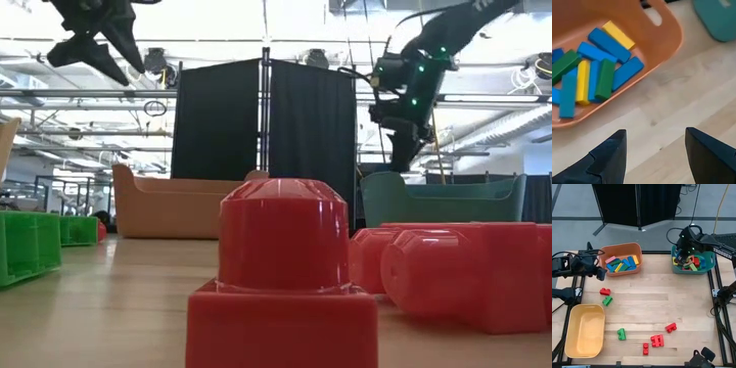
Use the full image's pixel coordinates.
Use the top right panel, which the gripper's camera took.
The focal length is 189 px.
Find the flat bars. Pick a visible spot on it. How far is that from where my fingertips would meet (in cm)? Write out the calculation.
Where the fingertips would meet: pixel (653, 139), depth ≈ 11.0 cm
Flat bars: pixel (584, 73), depth ≈ 32.7 cm
Ahead = object depth − fingertip depth = 32.7 − 11.0 = 21.7 cm
Right of the fingertips ≈ -9.8 cm
Down from the fingertips ≈ -7.8 cm
Total distance = √(ahead² + right² + down²) = √(21.7² + (-9.8)² + (-7.8)²) = 25.1 cm
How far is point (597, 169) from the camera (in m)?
0.062
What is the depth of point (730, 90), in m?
0.465
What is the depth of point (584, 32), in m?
0.376
